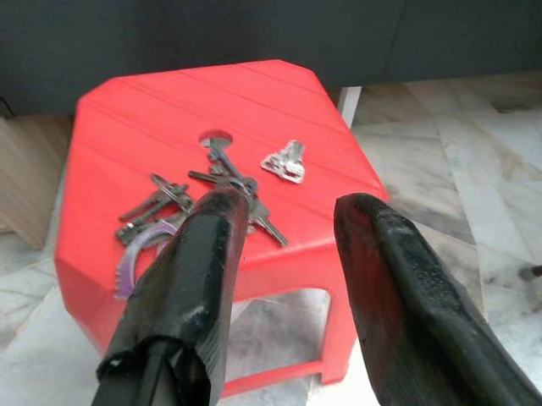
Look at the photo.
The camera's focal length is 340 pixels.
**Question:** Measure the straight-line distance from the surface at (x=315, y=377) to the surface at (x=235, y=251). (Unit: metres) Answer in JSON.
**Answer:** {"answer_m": 0.605}

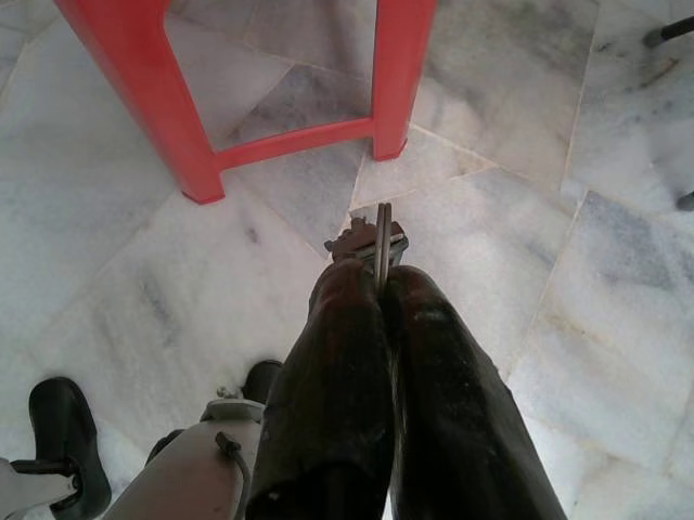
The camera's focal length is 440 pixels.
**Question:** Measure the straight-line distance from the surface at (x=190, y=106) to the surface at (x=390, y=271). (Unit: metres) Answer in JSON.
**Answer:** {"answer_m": 0.384}

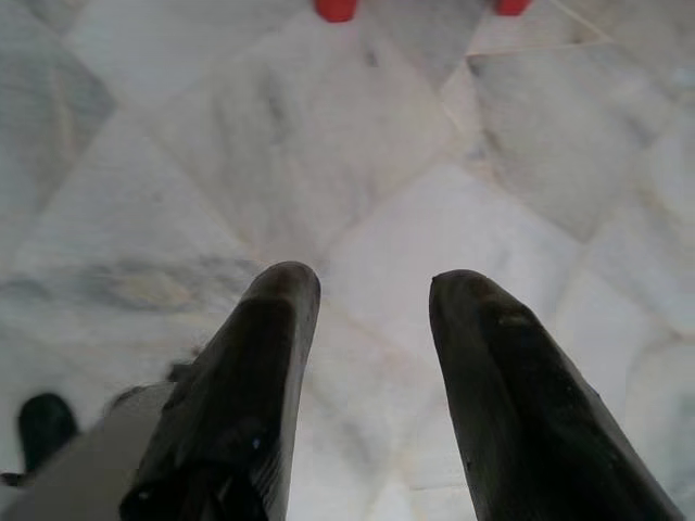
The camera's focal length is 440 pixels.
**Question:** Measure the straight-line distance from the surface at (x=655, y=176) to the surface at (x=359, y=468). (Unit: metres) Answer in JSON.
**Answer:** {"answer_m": 0.709}

